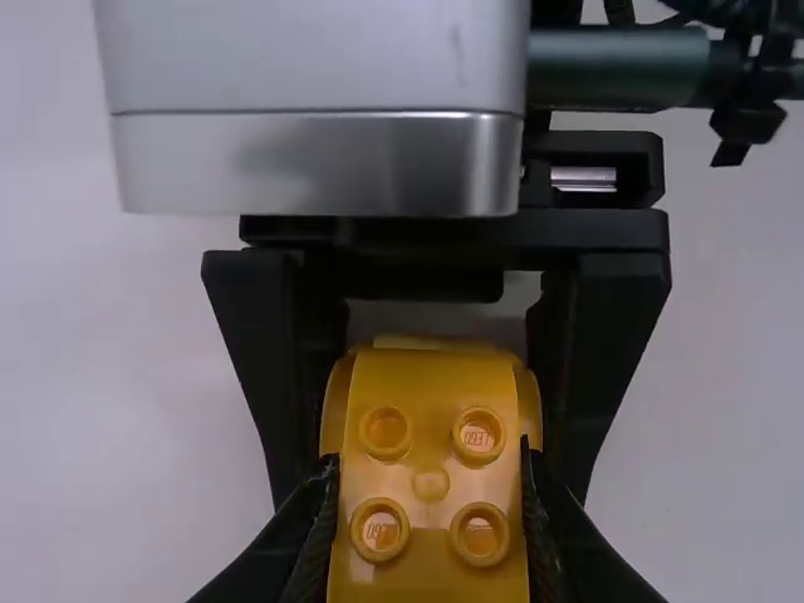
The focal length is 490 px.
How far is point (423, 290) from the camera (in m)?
0.150
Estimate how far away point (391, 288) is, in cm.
14.8
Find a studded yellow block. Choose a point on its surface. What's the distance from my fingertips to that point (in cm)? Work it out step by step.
Where the fingertips would meet: at (415, 484), depth ~ 9.5 cm
Studded yellow block: at (425, 417), depth ~ 9.2 cm
Ahead = object depth - fingertip depth = 9.2 - 9.5 = -0.3 cm
Right of the fingertips ~ 0.2 cm
Down from the fingertips ~ -1.4 cm
Distance = sqrt(ahead**2 + right**2 + down**2) = sqrt((-0.3)**2 + 0.2**2 + (-1.4)**2) = 1.4 cm
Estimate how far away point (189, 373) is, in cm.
16.6
